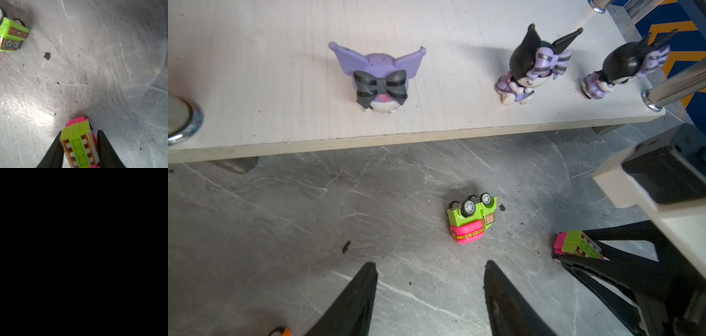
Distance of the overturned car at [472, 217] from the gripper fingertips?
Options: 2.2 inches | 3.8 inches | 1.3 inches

3.8 inches

